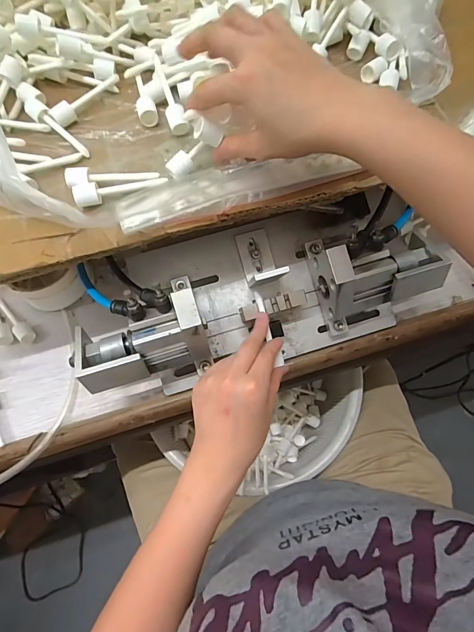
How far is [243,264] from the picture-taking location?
40.3cm

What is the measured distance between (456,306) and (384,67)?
28.2 cm

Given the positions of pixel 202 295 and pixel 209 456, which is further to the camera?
pixel 202 295

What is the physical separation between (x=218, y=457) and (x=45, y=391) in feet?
0.78

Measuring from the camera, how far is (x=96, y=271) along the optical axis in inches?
18.31

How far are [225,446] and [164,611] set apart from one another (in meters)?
0.13

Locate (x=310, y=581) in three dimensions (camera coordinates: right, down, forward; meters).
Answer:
(0.045, 0.161, 0.216)

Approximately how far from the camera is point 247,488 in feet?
1.73

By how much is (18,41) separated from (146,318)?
1.012 feet

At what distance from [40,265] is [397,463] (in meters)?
0.51

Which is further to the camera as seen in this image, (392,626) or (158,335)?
(158,335)

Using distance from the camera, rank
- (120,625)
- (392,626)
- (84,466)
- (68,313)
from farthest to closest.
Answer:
1. (84,466)
2. (68,313)
3. (120,625)
4. (392,626)

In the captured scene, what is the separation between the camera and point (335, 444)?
0.55m

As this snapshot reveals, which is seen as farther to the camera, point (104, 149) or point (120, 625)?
point (104, 149)

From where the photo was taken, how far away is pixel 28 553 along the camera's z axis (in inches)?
38.00

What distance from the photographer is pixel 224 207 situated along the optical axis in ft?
1.00

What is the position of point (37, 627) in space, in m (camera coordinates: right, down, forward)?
(-0.525, 0.821, 0.939)

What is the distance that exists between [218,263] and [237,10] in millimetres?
220

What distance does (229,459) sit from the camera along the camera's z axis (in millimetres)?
297

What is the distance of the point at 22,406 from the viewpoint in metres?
0.41

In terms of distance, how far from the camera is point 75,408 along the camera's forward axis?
1.344 feet

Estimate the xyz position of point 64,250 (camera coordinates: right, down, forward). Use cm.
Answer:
(-15.1, -5.7, 31.2)

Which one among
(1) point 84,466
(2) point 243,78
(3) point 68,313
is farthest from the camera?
(1) point 84,466
